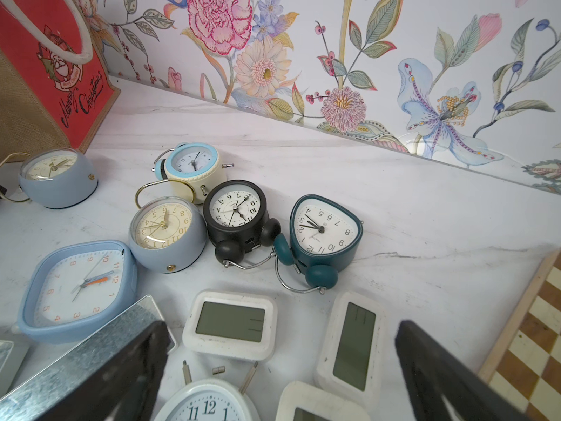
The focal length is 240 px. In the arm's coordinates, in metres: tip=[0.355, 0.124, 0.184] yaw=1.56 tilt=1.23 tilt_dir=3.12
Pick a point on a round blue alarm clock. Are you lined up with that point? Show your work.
Round blue alarm clock: at (82, 288)
Where the gripper would land if it went straight down: (279, 396)
Offset right in the image ≈ -0.206 m
Offset up in the image ≈ 0.077 m
Image right, in the arm's axes = (cos(yaw), sin(yaw)) = (cos(1.56), sin(1.56)) = (0.011, 1.000)
Image up, in the arm's axes = (-sin(yaw), cos(yaw)) = (-1.000, 0.011)
Move = offset right × image right + offset up × image up = -0.206 × (0.011, 1.000) + 0.077 × (-1.000, 0.011) = (-0.079, -0.205) m
Target = tip + move = (0.355, 0.124) + (-0.079, -0.205) = (0.276, -0.081) m
Length of the move = √((-0.079)² + (-0.205)²) = 0.220 m
Lined up (within 0.02 m)? 0.220 ≥ 0.02, so no
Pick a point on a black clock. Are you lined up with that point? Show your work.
Black clock: at (241, 227)
Where the gripper would land if it went straight down: (279, 396)
Offset right in the image ≈ -0.049 m
Offset up in the image ≈ 0.145 m
Image right, in the arm's axes = (cos(yaw), sin(yaw)) = (cos(1.56), sin(1.56)) = (0.011, 1.000)
Image up, in the arm's axes = (-sin(yaw), cos(yaw)) = (-1.000, 0.011)
Move = offset right × image right + offset up × image up = -0.049 × (0.011, 1.000) + 0.145 × (-1.000, 0.011) = (-0.146, -0.047) m
Target = tip + move = (0.355, 0.124) + (-0.146, -0.047) = (0.209, 0.077) m
Length of the move = √((-0.146)² + (-0.047)²) = 0.153 m
Lined up (within 0.02 m)? 0.153 ≥ 0.02, so no
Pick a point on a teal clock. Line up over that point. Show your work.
Teal clock: at (325, 228)
Where the gripper would land if it went straight down: (279, 396)
Offset right in the image ≈ 0.051 m
Offset up in the image ≈ 0.140 m
Image right, in the arm's axes = (cos(yaw), sin(yaw)) = (cos(1.56), sin(1.56)) = (0.011, 1.000)
Image up, in the arm's axes = (-sin(yaw), cos(yaw)) = (-1.000, 0.011)
Move = offset right × image right + offset up × image up = 0.051 × (0.011, 1.000) + 0.140 × (-1.000, 0.011) = (-0.139, 0.053) m
Target = tip + move = (0.355, 0.124) + (-0.139, 0.053) = (0.216, 0.177) m
Length of the move = √((-0.139)² + 0.053²) = 0.149 m
Lined up before the move (within 0.02 m)? 0.149 ≥ 0.02, so no
